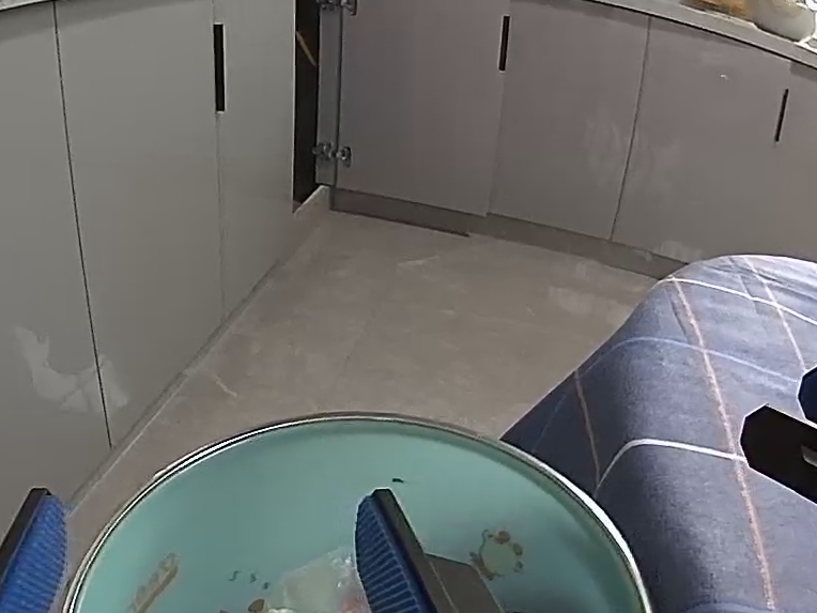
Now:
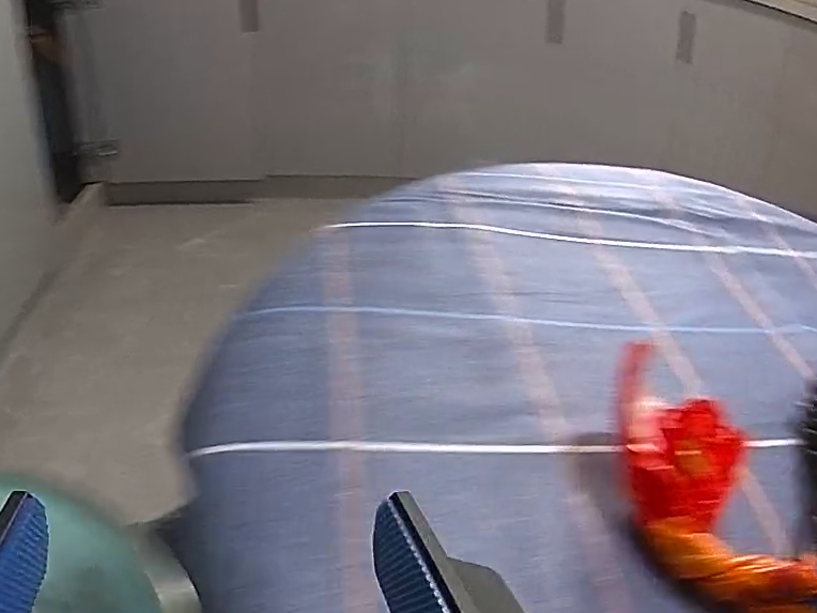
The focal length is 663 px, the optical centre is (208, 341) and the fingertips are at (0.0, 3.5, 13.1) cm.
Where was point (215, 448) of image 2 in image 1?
[644, 441]
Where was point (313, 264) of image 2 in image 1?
[671, 308]
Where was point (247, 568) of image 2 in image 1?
[694, 535]
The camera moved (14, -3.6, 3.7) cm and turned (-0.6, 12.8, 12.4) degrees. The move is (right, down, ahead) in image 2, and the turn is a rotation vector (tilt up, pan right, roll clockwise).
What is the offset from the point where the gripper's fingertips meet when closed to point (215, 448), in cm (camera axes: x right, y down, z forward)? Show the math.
In image 1: (644, 441)
Lens distortion: too large to triangulate
Depth ≈ 25.3 cm
Right of the camera = (x - centre x) * depth / focal length = (215 - 208) * 25.3 / 663 = 0.3 cm
Down from the camera = (y - centre y) * depth / focal length = (448 - 341) * 25.3 / 663 = 4.1 cm
Offset = (right, down, depth) - fingertips = (0.3, 4.1, 25.3) - (0.0, 3.5, 13.1) = (0.3, 0.6, 12.2) cm
Would the fingertips close on that exact spot? no
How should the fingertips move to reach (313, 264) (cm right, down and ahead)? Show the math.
In image 1: (671, 308)
Lens distortion: too large to triangulate
Depth ≈ 35.7 cm
Right of the camera ≈ 5.8 cm
Down from the camera ≈ -4.2 cm
Offset = (right, down, depth) - fingertips = (5.8, -4.2, 35.7) - (0.0, 3.5, 13.1) = (5.8, -7.7, 22.6) cm
Would the fingertips close on that exact spot? no
